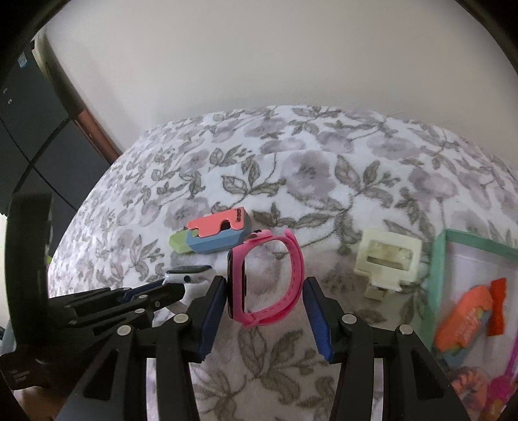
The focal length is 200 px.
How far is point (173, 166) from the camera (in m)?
0.351
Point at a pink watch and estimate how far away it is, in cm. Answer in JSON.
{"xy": [274, 313], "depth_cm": 11.9}
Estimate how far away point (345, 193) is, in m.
0.198
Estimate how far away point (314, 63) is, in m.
0.260
